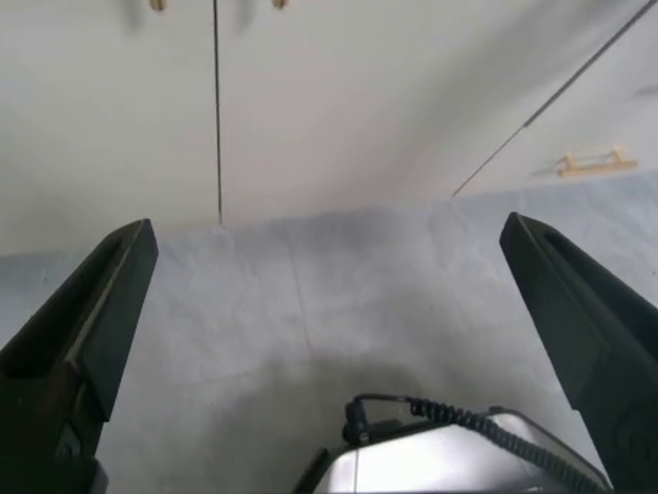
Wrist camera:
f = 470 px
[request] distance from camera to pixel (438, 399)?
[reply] ~78.9 cm
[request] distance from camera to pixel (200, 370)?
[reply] ~72.0 cm
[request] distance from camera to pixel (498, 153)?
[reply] ~67.5 cm
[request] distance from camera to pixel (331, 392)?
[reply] ~75.3 cm
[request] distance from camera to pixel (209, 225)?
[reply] ~69.7 cm
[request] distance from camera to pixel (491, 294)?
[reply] ~86.7 cm
